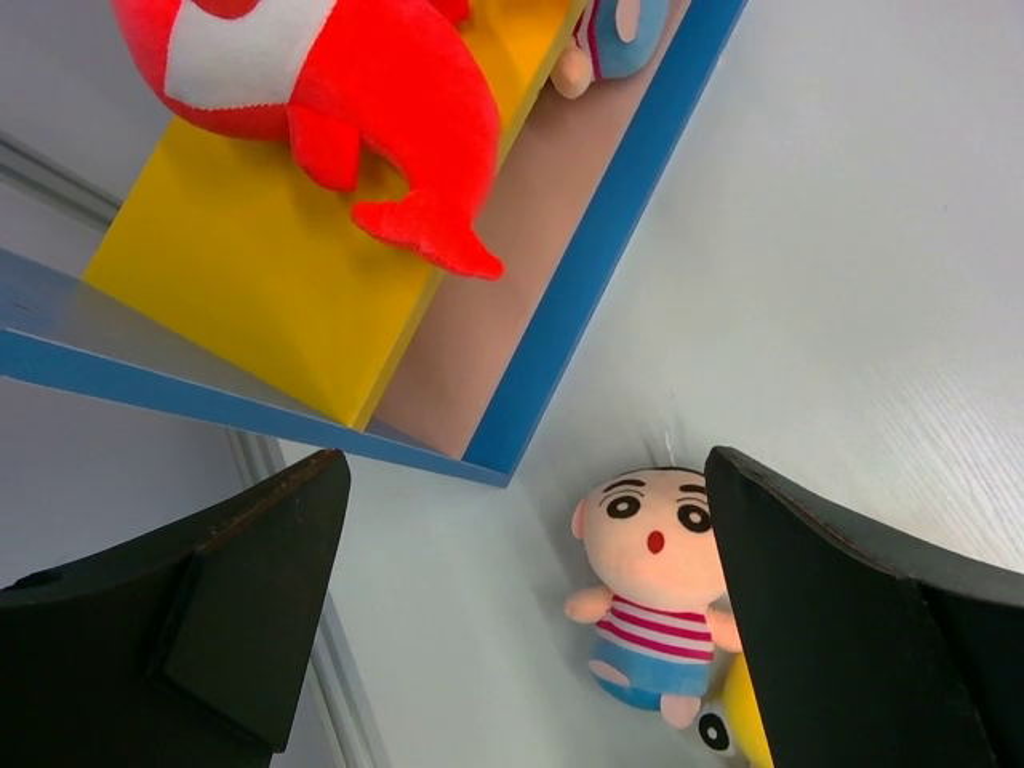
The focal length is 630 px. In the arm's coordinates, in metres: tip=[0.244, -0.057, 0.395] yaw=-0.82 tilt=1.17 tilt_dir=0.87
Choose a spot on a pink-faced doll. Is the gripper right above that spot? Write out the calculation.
Pink-faced doll: at (656, 576)
Going straight down, the gripper lands at: (644, 530)
Error right in the image ~ 0.006 m
Error up in the image ~ -0.030 m
Image right, in the arm's axes = (cos(yaw), sin(yaw)) = (cos(-0.82), sin(-0.82)) = (0.682, -0.731)
Image up, in the arm's axes = (-sin(yaw), cos(yaw)) = (0.731, 0.682)
Move = error right * image right + error up * image up = 0.006 * (0.682, -0.731) + (-0.030) * (0.731, 0.682) = (-0.018, -0.025) m
New position = tip + move = (0.244, -0.057) + (-0.018, -0.025) = (0.226, -0.082) m
Length of the move = sqrt((-0.018)**2 + (-0.025)**2) = 0.031 m
Lined up (within 0.02 m)? 0.031 >= 0.02, so no
